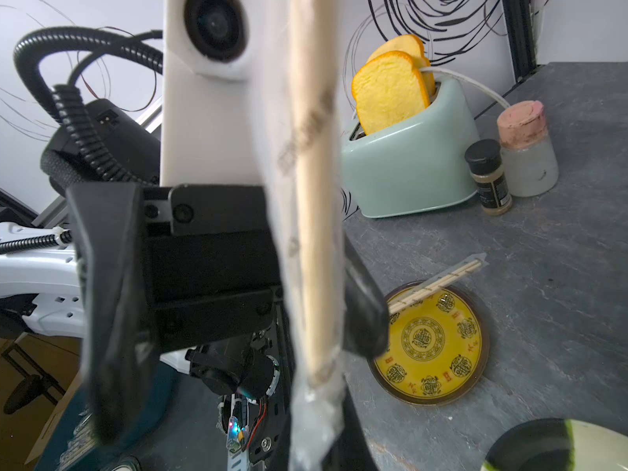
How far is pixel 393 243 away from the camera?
1.552 feet

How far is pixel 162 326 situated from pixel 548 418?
0.305 metres

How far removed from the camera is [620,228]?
0.937ft

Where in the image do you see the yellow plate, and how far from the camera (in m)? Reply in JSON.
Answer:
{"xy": [460, 346], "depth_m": 0.306}

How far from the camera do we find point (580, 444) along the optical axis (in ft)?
0.675

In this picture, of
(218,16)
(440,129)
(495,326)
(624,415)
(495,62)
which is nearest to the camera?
(218,16)

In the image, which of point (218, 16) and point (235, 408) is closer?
point (218, 16)

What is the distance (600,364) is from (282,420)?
1.193ft

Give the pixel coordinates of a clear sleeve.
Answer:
(282,171)

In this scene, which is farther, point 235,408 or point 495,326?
point 235,408

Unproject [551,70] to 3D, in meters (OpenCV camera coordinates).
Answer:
(0.473, -0.305, 0.509)

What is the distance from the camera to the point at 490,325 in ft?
1.000

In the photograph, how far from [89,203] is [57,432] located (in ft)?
3.022

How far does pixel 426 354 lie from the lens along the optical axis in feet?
1.062

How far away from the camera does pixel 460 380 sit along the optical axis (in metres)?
0.283

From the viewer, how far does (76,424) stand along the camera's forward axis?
0.672 m

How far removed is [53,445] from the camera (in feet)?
2.070

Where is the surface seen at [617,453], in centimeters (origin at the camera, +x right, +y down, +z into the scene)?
(22.8, 15.2, 19.2)

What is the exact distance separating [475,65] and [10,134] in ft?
3.009
